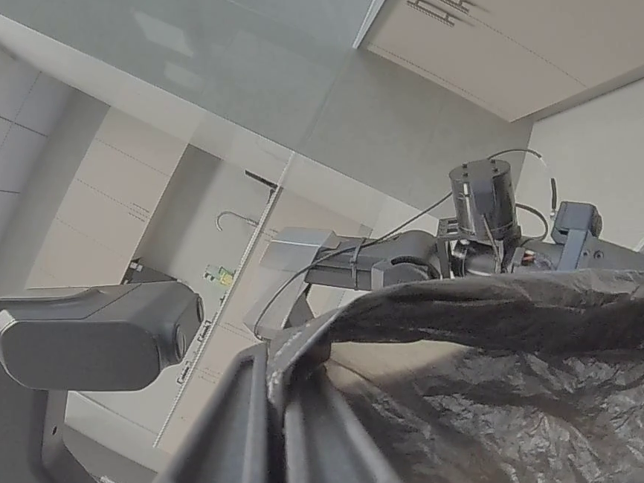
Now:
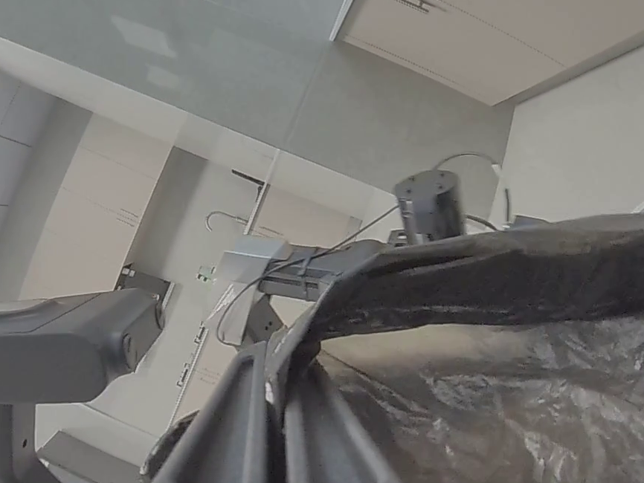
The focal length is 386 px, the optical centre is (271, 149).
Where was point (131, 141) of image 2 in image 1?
[147, 137]
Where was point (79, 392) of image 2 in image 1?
[126, 381]
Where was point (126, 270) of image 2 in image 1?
[134, 264]
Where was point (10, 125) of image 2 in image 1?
[26, 114]
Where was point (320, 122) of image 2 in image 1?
[339, 129]
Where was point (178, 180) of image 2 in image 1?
[191, 178]
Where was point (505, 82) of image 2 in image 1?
[524, 99]
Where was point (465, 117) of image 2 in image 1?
[482, 131]
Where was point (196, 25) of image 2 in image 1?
[220, 26]
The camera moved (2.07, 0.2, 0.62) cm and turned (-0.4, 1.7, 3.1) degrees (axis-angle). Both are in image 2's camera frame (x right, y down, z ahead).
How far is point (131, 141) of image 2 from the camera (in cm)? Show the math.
Same point in image 1: (147, 137)
Lens distortion: small
Corrected for the turn = (147, 137) rotated by (0.4, -1.7, -3.1) degrees = (134, 141)
Disparity in x = 134 - 131 = 3 px, too small to triangulate
Estimated depth ≈ 284.8 cm
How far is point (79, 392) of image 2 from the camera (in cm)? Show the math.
Same point in image 1: (126, 381)
Lens distortion: too large to triangulate
Estimated depth ≈ 15.0 cm
